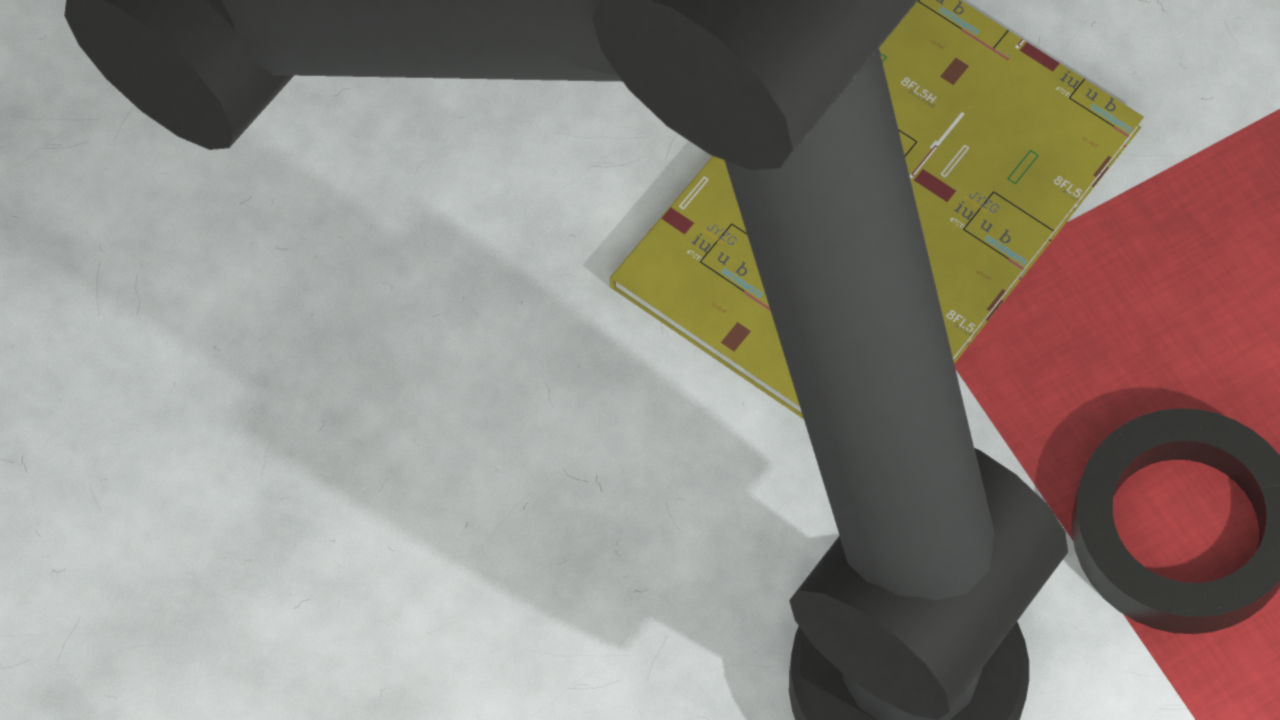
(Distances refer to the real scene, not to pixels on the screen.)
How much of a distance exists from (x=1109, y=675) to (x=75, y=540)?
0.516 metres

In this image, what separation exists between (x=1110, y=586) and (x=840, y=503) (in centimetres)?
27.8

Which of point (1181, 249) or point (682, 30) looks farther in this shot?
point (1181, 249)

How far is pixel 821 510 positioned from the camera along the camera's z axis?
1.820 m

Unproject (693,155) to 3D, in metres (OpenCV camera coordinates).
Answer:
(0.028, -0.107, 1.905)

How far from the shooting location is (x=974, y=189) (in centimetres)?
188.3

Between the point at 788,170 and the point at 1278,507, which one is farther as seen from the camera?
the point at 1278,507

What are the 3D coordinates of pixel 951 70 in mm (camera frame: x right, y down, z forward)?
(164, -152, 1913)

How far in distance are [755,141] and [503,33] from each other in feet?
0.375

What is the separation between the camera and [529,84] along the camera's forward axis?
1922mm

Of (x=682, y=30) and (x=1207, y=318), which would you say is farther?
(x=1207, y=318)

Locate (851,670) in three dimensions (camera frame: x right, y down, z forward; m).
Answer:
(0.096, 0.142, 1.660)

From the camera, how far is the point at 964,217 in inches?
73.87

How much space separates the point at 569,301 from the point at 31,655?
32.6 cm

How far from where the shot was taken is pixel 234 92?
143.7cm

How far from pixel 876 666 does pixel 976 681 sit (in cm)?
10.8

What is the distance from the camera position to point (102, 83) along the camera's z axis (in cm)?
192.1

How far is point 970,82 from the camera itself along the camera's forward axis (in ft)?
6.266

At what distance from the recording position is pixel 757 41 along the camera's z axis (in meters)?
1.251

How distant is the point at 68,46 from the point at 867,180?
70.1 centimetres

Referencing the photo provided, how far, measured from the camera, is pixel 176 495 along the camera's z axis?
5.977 ft
